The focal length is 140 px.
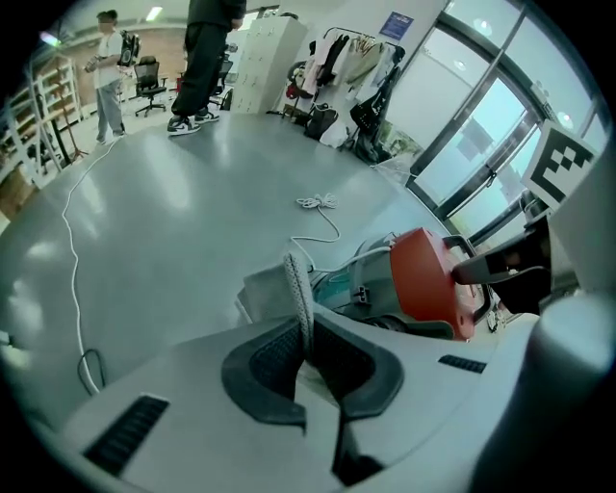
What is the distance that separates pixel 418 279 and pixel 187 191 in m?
0.837

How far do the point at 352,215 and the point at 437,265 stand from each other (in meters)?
0.815

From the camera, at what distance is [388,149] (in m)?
1.902

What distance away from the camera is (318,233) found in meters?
0.694

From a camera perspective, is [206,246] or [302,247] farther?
[302,247]

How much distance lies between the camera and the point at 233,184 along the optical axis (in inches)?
26.19

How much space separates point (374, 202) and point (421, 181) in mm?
1562

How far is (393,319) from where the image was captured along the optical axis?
0.138 metres

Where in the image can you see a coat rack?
(356, 68)

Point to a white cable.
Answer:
(322, 207)

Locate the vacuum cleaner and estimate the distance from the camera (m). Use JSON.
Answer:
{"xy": [433, 280], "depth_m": 0.130}

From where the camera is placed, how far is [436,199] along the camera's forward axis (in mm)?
1845

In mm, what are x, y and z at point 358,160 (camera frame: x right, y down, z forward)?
(696, -1133, 1736)

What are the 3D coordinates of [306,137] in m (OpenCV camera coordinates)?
(0.000, -1.284, 1.510)

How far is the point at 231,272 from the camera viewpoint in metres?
0.447

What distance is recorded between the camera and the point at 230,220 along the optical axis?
0.551 m

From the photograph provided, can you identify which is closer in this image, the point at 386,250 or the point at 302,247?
the point at 386,250

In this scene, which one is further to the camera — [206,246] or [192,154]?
[192,154]

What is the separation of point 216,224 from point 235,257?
16.5cm

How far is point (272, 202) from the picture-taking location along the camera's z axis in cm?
69.4
